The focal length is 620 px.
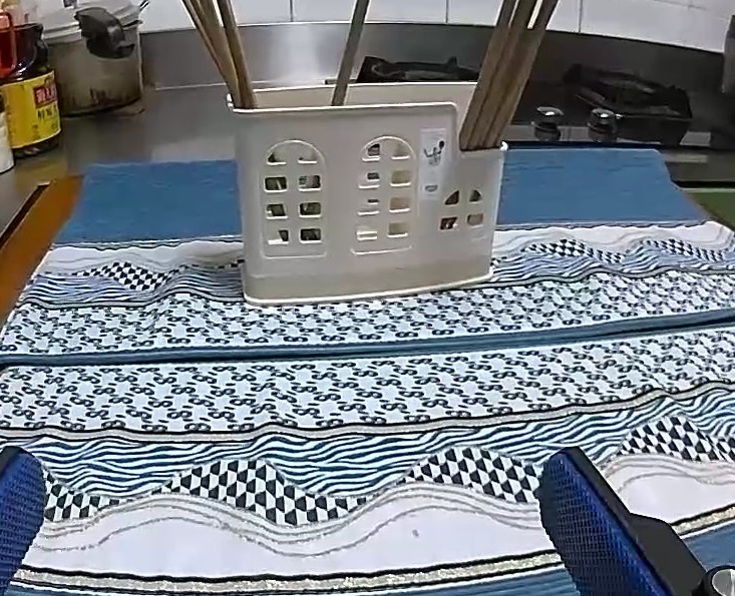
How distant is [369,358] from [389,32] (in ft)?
3.203

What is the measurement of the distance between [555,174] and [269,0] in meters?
0.767

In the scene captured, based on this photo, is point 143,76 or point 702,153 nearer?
point 702,153

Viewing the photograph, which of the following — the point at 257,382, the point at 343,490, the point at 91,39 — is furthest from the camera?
the point at 91,39

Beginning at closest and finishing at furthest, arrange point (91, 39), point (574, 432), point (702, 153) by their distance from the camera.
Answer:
1. point (574, 432)
2. point (91, 39)
3. point (702, 153)

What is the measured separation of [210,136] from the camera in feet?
2.829

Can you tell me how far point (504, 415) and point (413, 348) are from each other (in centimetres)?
8.1

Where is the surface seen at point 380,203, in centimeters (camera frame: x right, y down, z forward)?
(0.9, -6.4, 41.8)

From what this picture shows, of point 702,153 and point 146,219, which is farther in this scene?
point 702,153

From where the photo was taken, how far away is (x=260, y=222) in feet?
1.346

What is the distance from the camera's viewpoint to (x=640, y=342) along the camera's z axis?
42.0cm

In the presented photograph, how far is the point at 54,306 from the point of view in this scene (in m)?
0.426

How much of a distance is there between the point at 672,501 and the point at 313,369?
0.231 meters

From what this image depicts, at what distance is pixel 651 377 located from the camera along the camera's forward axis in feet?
1.251

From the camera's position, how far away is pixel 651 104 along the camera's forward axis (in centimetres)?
106.8

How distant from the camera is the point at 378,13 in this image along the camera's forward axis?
1181mm

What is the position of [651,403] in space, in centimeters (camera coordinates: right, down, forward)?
(18.2, 6.7, 36.2)

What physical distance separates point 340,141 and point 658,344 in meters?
0.269

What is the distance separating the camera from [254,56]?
1.155 m

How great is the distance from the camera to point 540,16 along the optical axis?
33.1 cm

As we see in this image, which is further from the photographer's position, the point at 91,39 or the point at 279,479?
the point at 91,39

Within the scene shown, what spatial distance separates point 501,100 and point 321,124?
0.393ft

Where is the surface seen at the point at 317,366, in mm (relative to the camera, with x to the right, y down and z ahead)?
(-31, 43, 388)
